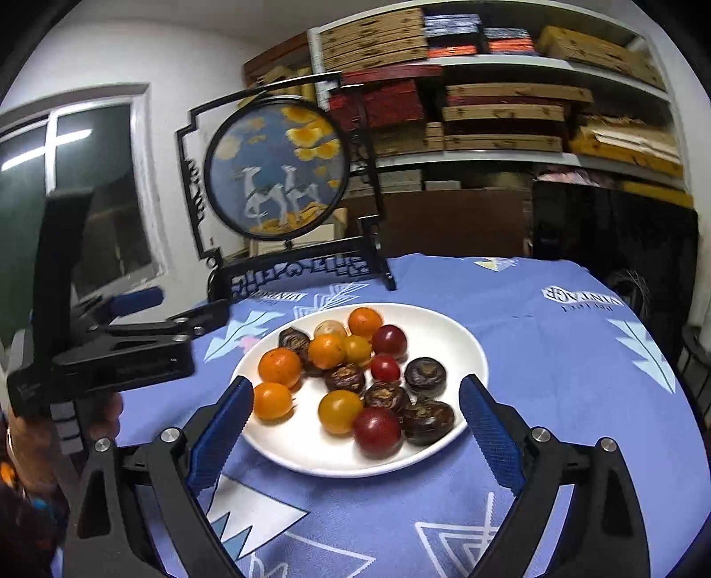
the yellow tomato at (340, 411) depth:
20.2 cm
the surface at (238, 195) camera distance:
48.2 cm
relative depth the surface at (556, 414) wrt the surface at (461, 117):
-70.2 cm
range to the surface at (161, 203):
106.6 cm
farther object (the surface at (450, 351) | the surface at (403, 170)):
the surface at (403, 170)
